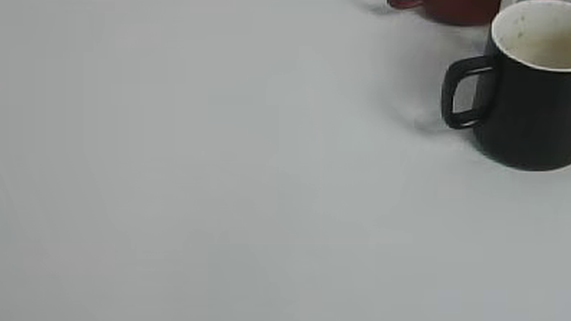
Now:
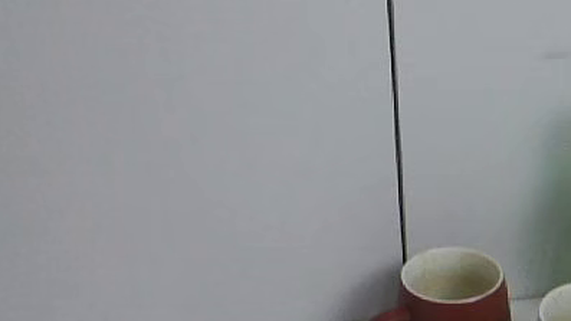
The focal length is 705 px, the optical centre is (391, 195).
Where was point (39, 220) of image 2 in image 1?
out of view
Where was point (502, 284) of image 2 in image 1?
out of view
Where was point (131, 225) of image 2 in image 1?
out of view
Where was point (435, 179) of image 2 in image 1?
out of view
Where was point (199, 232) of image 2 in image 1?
out of view
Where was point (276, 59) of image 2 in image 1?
out of view
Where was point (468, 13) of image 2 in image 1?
out of view
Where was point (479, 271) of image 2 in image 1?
out of view
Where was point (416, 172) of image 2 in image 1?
out of view
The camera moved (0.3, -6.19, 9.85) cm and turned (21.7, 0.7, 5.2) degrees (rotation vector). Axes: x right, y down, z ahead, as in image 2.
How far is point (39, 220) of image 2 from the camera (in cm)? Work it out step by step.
Match in image 1: out of view, so can't triangulate
Depth ≈ 52.6 cm
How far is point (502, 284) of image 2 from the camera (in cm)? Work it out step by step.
Match in image 1: out of view, so can't triangulate
Depth ≈ 52.1 cm
